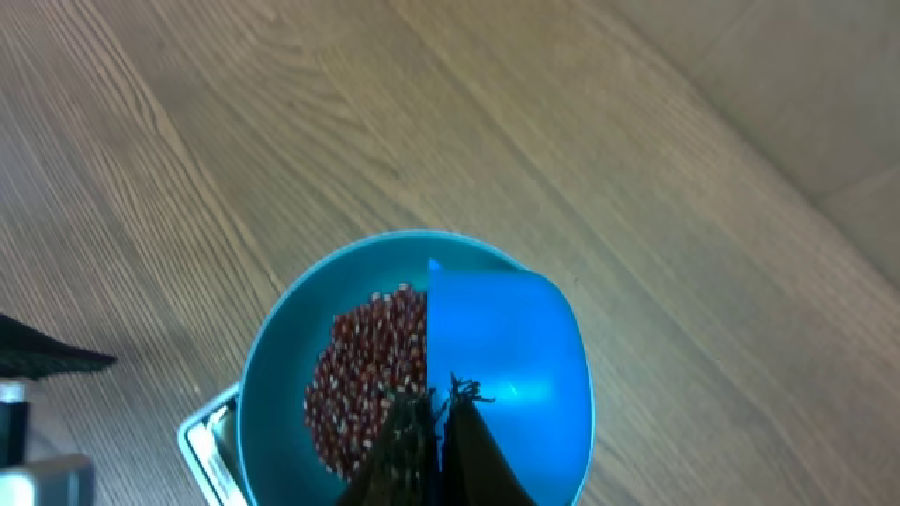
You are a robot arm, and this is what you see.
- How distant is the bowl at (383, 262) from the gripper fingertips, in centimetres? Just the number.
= 16.5
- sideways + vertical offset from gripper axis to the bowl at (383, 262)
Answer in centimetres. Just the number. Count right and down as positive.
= [-3.6, 3.9]
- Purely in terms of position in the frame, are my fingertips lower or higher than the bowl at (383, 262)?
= lower
